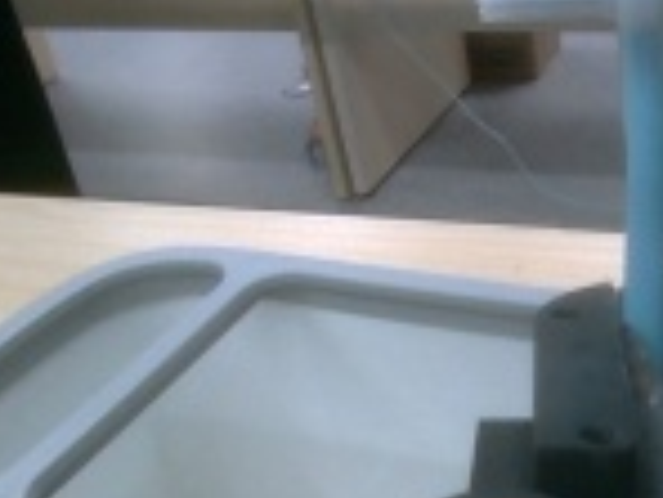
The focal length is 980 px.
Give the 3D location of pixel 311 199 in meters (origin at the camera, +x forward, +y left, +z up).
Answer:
(1.821, 0.028, 0.087)

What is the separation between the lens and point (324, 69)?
5.438 ft

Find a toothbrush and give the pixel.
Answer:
(642, 145)

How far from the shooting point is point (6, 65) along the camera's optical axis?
4.509ft

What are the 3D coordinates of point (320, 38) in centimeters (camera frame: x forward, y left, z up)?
(163.2, 1.0, 33.8)

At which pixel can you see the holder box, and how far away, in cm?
[163,482], 18.5 cm

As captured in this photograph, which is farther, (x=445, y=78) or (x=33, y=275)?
(x=445, y=78)

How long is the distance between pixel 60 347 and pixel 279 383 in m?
0.042

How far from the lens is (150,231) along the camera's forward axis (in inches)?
18.86

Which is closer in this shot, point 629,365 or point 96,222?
point 629,365

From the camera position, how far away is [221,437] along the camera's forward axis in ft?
0.650

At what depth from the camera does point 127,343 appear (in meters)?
0.209

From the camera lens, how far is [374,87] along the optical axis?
1.727 m

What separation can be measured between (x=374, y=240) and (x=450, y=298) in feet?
0.819

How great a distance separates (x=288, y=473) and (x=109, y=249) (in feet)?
0.894

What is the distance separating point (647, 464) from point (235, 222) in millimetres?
396

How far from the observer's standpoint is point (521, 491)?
72 mm

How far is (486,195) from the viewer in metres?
1.687

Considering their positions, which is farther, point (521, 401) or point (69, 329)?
point (69, 329)
